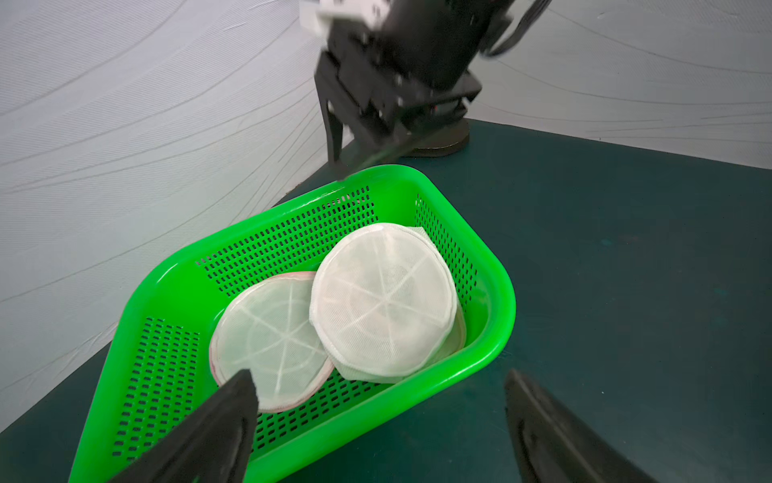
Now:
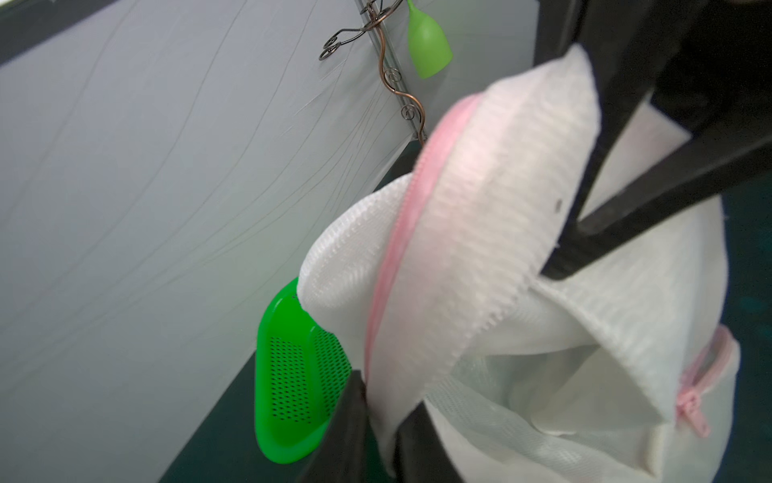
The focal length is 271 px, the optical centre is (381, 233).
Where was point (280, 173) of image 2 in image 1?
[212, 84]
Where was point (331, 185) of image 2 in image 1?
[286, 128]
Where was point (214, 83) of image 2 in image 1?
out of view
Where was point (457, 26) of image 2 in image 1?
out of view
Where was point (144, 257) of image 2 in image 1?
out of view
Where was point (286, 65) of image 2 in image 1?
out of view
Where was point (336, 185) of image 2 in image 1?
[293, 130]
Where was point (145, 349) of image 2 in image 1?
out of view
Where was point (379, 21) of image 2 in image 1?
out of view
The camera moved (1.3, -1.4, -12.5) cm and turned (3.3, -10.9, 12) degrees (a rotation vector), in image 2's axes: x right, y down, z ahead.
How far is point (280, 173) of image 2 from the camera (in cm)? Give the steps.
In image 1: (212, 84)
Lens distortion: small, but non-square pixels can throw off triangulation
Depth by eye ≈ 58.2 cm
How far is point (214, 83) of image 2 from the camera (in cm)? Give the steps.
In image 1: out of view, so can't triangulate
Depth by eye ≈ 47.2 cm
